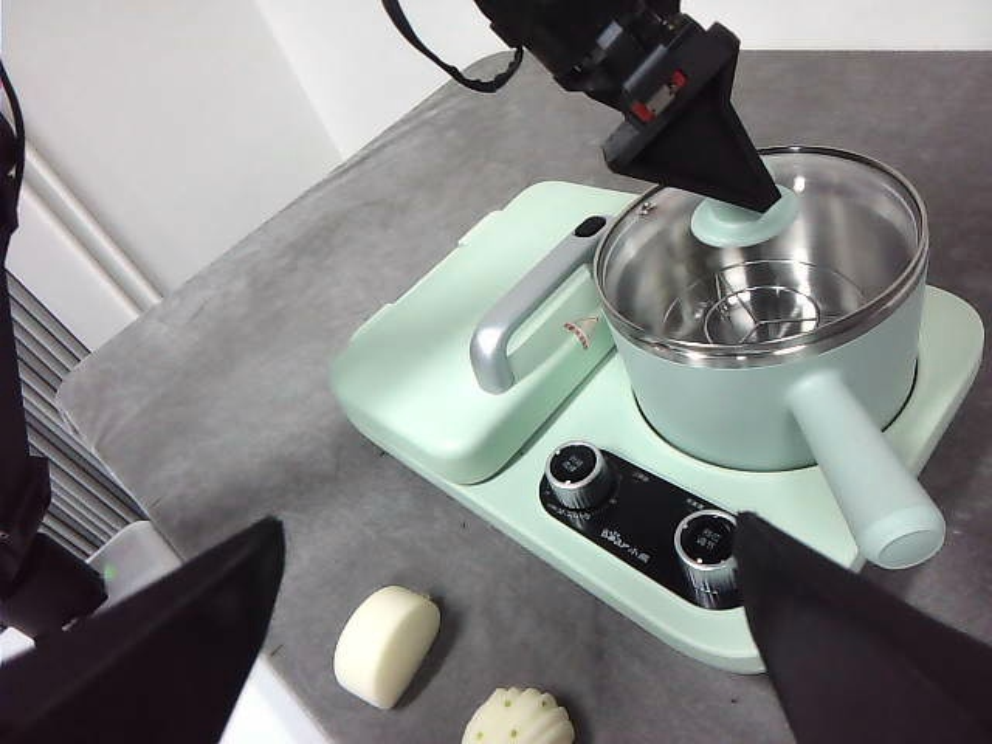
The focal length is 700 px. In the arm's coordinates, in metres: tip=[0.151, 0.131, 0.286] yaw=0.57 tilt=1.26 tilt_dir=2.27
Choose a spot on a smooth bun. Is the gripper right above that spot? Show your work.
Smooth bun: pixel (385, 645)
Going straight down, the gripper lands: below the picture
Offset right in the picture ≈ -0.158 m
Offset up in the picture ≈ 0.123 m
Picture right, in the arm's axes = (cos(yaw), sin(yaw)) = (cos(0.57), sin(0.57)) = (0.842, 0.540)
Picture up, in the arm's axes = (-sin(yaw), cos(yaw)) = (-0.540, 0.842)
Move = offset right × picture right + offset up × picture up = -0.158 × (0.842, 0.540) + 0.123 × (-0.540, 0.842) = (-0.199, 0.018) m
New position = tip + move = (0.151, 0.131) + (-0.199, 0.018) = (-0.048, 0.149) m
Distance to move = √((-0.199)² + 0.018²) = 0.200 m
Lined up (within 0.02 m)? 0.200 ≥ 0.02, so no
